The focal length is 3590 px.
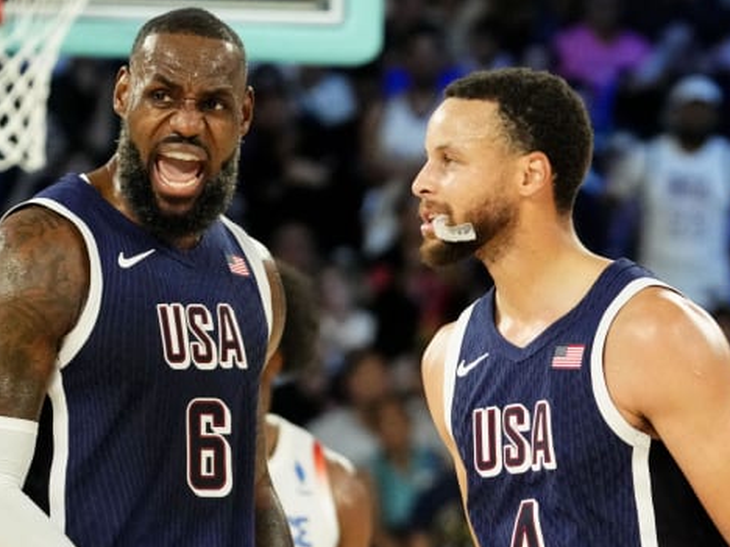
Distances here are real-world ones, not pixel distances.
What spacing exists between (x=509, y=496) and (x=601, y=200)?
1351cm

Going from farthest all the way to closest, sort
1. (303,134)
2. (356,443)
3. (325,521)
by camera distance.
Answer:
(303,134) → (356,443) → (325,521)

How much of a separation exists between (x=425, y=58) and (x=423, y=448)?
5083 millimetres

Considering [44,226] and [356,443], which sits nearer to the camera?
[44,226]

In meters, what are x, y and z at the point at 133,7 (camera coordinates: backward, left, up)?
(-11.90, 0.77, 0.88)

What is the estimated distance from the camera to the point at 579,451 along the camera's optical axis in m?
8.27

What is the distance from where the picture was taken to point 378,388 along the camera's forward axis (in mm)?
18593

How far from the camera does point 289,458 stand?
11.6 metres

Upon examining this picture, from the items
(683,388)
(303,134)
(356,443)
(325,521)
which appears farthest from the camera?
(303,134)

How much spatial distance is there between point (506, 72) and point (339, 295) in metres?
11.7

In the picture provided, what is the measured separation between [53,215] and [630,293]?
4.45 feet

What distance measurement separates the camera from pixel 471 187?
29.2 feet

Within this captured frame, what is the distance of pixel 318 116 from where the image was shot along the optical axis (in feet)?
76.3

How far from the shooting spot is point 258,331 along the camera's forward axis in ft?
28.6

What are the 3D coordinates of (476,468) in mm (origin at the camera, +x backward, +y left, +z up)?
(-8662, -269, -471)

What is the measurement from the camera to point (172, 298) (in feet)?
27.2

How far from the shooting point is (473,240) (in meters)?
8.91

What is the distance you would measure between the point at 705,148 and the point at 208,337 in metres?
13.9

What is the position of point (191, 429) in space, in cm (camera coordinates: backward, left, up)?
(-823, 40, -36)

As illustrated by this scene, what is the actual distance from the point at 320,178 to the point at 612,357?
46.0 feet

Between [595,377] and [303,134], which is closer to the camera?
[595,377]

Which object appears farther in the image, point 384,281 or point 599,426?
point 384,281

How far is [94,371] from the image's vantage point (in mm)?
7991
